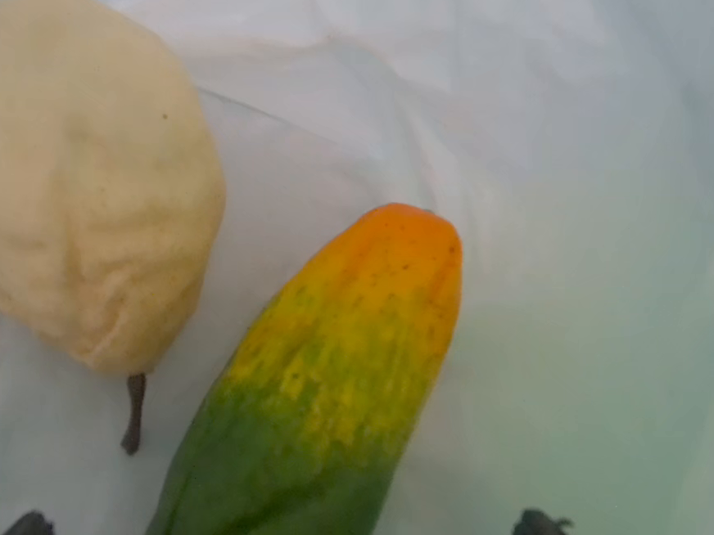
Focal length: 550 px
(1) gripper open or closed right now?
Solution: It looks open, with the dark tips at the bottom edge spread wide apart.
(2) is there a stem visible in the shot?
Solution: Yes, a short dark brown one.
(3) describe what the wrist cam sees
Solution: A pale yellowish pear-like fruit and a long fruit fading from green to orange lie on a wrinkled whitish sheet, with two dark tips at the bottom edge.
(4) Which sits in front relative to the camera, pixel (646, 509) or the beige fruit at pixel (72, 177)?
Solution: Between pixel (646, 509) and the beige fruit at pixel (72, 177), the one more in the foreground is the beige fruit at pixel (72, 177).
